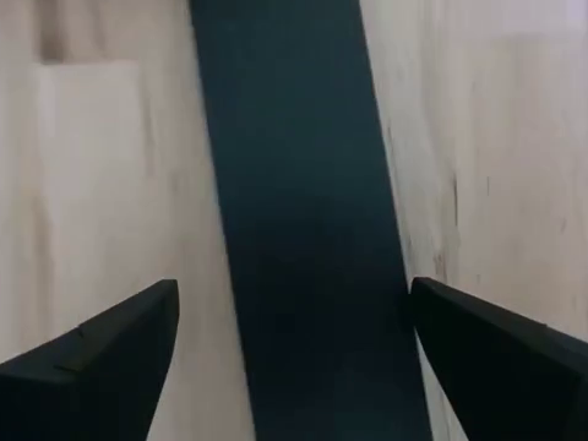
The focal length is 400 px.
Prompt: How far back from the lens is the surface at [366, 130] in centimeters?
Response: 10.9 cm

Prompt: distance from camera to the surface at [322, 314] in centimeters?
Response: 10.9 cm

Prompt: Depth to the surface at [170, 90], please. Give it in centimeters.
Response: 10.8 cm

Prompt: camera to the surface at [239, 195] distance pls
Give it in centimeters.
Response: 10.9 cm

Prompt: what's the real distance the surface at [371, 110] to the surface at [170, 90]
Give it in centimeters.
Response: 5.5 cm

